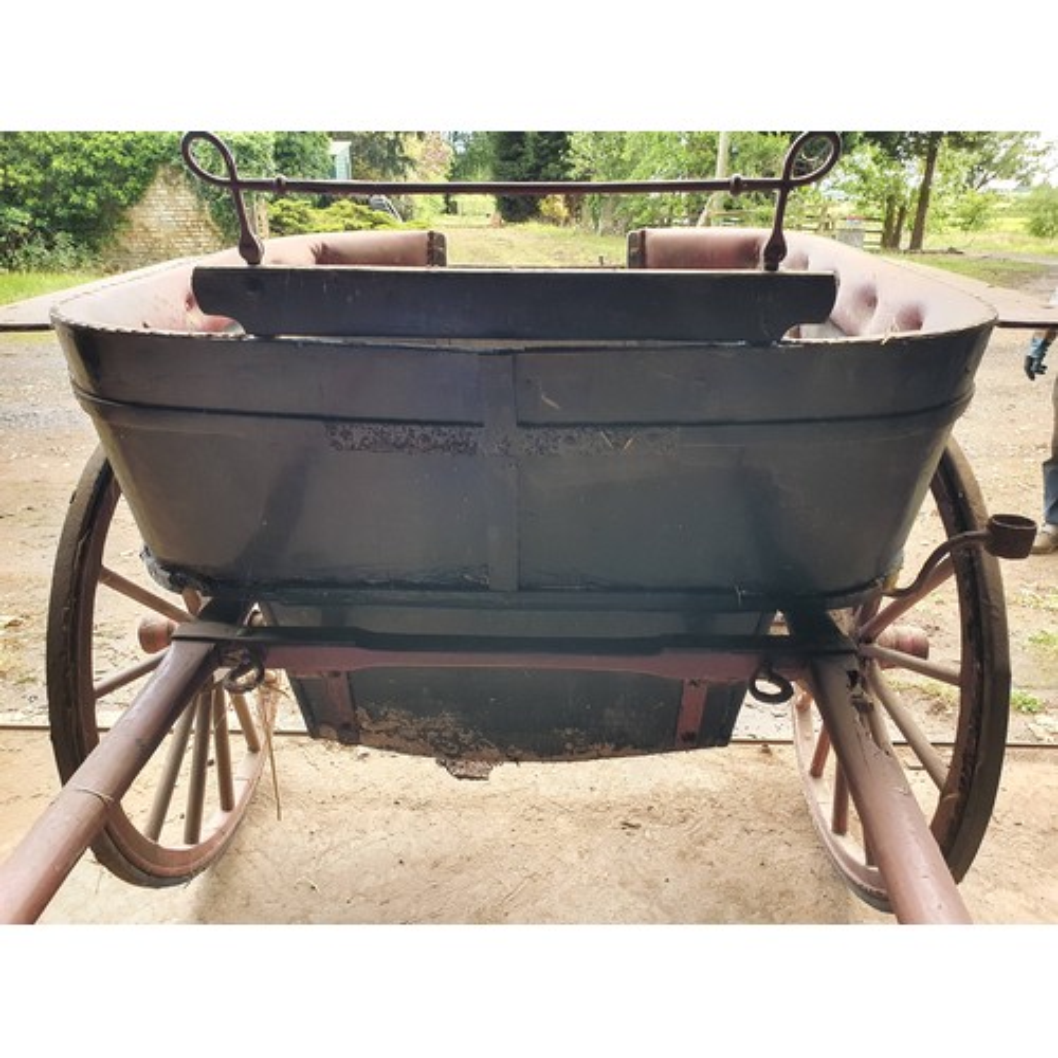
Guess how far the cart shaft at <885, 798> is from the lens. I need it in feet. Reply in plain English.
Looking through the camera, the cart shaft at <885, 798> is about 4.7 feet away.
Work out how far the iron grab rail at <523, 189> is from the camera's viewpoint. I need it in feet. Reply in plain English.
In this image, the depth of the iron grab rail at <523, 189> is roughly 5.3 feet.
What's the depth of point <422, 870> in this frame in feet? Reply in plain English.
The camera depth at point <422, 870> is 7.5 feet.
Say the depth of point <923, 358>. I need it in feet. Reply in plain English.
Measured from the camera, point <923, 358> is 4.8 feet away.
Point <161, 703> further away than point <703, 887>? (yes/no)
No
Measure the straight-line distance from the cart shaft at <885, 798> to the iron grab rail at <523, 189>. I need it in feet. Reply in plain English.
The cart shaft at <885, 798> and the iron grab rail at <523, 189> sit about 2.9 feet from each other.
